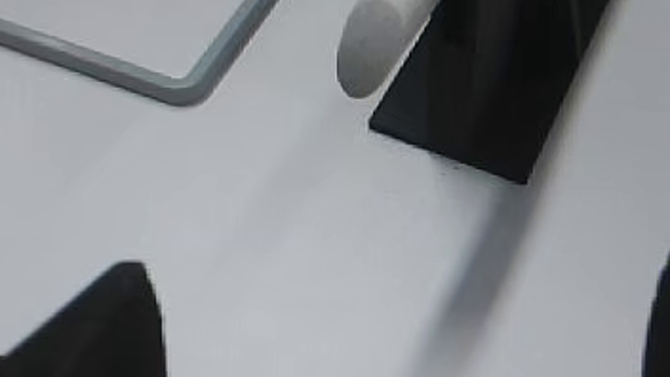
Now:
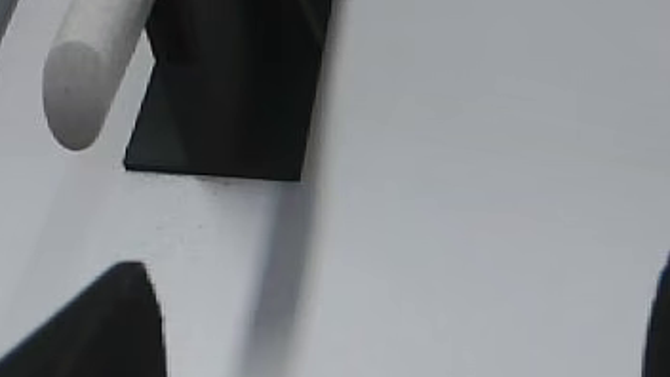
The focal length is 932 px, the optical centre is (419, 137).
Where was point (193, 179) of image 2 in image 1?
[426, 155]
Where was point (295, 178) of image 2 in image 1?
[522, 179]
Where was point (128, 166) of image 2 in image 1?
[372, 126]
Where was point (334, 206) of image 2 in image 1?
[552, 218]
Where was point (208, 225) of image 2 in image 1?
[430, 201]
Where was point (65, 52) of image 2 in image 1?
[371, 7]
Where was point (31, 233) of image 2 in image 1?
[274, 162]
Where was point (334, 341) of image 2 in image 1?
[521, 347]
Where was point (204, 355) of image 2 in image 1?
[398, 320]
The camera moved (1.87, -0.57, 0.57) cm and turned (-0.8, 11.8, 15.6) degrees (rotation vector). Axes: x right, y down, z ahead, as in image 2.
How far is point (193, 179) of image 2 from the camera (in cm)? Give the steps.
In image 1: (426, 155)
Lens distortion: small
Without the rotation = (426, 155) rotated by (0.8, -11.8, -15.6) degrees = (237, 166)
Disparity in x = 237 - 193 = 44 px
Pixels from centre = 237 - 419 = -182 px
Depth = (focal length × move right - pixels from centre × move ahead) / disparity = (932 × 1.87 - (-182) × 0.57) / 44 = (1742.84 - (-103.74)) / 44 = 1846.58 / 44 = 42.0 cm
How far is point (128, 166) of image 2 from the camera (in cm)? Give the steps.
In image 1: (372, 126)
Lens distortion: small
Without the rotation = (372, 126) rotated by (0.8, -11.8, -15.6) degrees = (174, 153)
Disparity in x = 174 - 128 = 46 px
Pixels from centre = 174 - 419 = -245 px
Depth = (focal length × move right - pixels from centre × move ahead) / disparity = (932 × 1.87 - (-245) × 0.57) / 46 = (1742.84 - (-139.65)) / 46 = 1882.49 / 46 = 40.9 cm
